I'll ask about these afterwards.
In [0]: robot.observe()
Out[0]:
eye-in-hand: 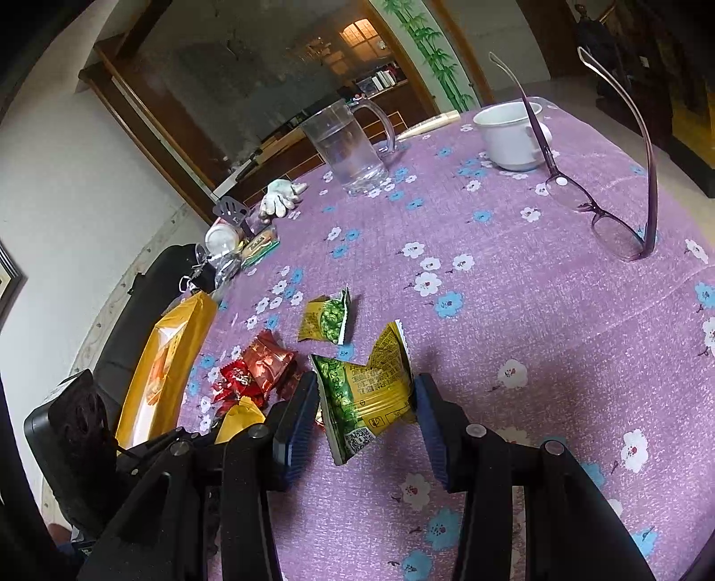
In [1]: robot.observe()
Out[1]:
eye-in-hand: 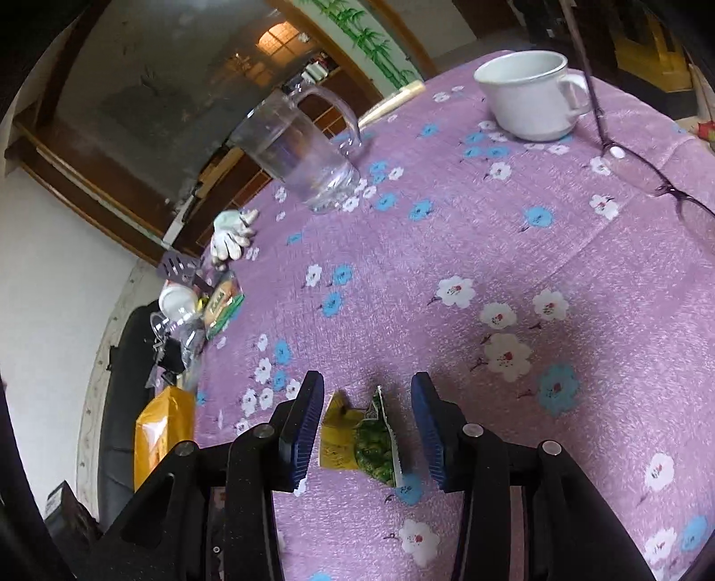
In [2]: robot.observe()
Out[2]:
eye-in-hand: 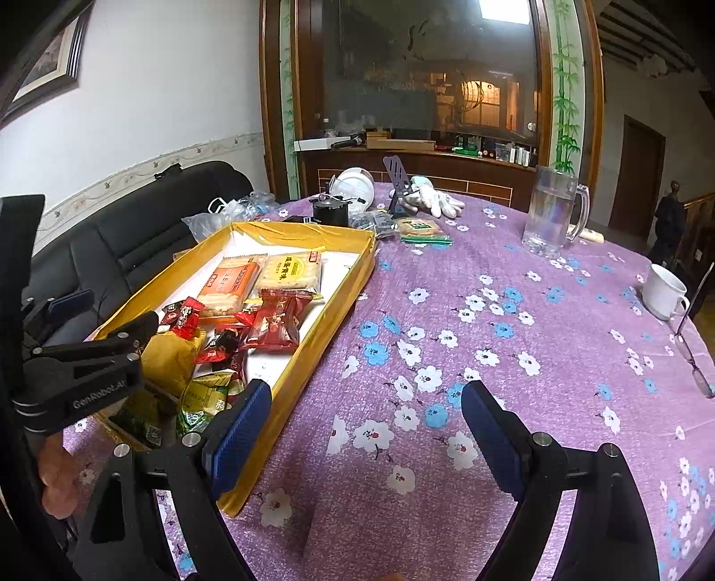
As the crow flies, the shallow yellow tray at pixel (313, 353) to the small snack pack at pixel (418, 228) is 30.8 cm.
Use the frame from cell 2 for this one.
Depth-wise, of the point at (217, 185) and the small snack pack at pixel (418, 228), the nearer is the small snack pack at pixel (418, 228).
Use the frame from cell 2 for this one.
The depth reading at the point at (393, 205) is 50.5 cm.
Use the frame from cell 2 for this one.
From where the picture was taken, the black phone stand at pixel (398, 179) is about 46.3 cm away.
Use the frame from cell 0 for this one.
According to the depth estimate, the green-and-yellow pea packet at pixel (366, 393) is 11.1 cm from the camera.
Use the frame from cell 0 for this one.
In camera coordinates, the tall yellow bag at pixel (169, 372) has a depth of 29.5 cm.
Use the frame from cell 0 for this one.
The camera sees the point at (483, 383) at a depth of 14.4 cm.
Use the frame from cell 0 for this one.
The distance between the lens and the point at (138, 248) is 127.6 cm.
